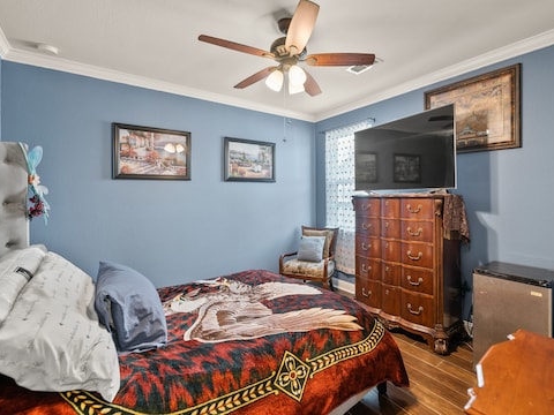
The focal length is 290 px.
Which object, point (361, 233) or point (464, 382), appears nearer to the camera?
point (464, 382)

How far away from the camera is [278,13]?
2.11 metres

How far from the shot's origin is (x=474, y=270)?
2.22 meters

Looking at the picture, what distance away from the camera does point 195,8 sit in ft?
6.97

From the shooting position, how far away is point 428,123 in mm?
2612

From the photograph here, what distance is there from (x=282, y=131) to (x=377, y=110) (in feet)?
4.76

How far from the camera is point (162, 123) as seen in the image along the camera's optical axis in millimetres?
3579

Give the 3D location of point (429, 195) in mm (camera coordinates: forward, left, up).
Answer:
(2506, -1398, 110)

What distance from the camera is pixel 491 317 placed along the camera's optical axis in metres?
2.10

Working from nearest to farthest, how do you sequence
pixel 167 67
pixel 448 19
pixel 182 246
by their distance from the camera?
pixel 448 19
pixel 167 67
pixel 182 246

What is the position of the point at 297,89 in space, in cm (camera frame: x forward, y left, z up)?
(234, -18, 95)

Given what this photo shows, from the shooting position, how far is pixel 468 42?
91.8 inches

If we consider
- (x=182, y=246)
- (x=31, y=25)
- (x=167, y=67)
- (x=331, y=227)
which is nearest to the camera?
(x=31, y=25)

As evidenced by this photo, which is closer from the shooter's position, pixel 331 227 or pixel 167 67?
pixel 167 67

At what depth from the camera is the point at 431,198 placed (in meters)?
2.49

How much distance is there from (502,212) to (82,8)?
3732 mm

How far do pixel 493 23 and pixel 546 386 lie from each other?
2475 millimetres

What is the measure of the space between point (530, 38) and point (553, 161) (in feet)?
3.48

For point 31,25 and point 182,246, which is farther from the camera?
point 182,246

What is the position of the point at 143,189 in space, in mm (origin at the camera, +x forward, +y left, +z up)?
(3498, 1468, 202)

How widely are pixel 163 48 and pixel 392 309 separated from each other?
330 centimetres

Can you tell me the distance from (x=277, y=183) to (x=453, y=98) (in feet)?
8.28

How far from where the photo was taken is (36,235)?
3.04m
